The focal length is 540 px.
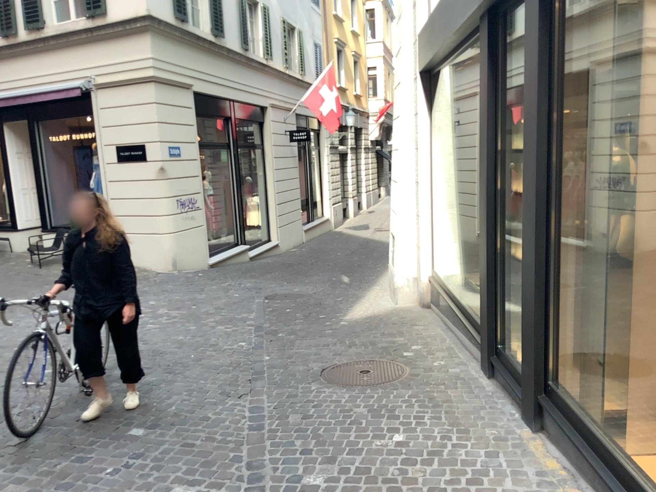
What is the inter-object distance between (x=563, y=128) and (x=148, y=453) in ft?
10.0

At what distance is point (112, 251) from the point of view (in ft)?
12.4

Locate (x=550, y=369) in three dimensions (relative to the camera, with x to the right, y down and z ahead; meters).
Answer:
(1.32, 0.71, 3.13)

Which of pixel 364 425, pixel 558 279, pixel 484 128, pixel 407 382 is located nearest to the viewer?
pixel 558 279

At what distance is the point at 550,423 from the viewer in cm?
307

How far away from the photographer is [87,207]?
3787mm

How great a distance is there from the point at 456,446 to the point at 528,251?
46.3 inches

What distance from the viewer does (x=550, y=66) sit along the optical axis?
2.88m

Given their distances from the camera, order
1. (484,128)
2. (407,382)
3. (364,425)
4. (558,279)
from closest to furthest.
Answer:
(558,279), (364,425), (484,128), (407,382)

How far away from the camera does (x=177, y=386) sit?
444cm

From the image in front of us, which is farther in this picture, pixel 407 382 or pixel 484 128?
pixel 407 382

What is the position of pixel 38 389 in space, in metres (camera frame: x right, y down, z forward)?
(-2.24, 1.13, 4.27)

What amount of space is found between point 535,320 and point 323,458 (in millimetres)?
1450

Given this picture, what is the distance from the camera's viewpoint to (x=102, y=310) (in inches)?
149

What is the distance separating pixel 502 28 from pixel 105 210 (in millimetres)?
3065

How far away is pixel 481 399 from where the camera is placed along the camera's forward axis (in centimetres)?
378

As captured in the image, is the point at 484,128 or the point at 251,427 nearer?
the point at 251,427

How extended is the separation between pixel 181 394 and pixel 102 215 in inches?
59.9

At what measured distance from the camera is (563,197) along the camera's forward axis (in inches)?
120

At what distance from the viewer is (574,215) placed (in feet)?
10.2

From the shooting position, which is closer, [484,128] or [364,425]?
[364,425]

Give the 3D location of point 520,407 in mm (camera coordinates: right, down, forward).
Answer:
(1230, 1002, 3373)

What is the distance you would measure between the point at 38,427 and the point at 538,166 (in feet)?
11.7
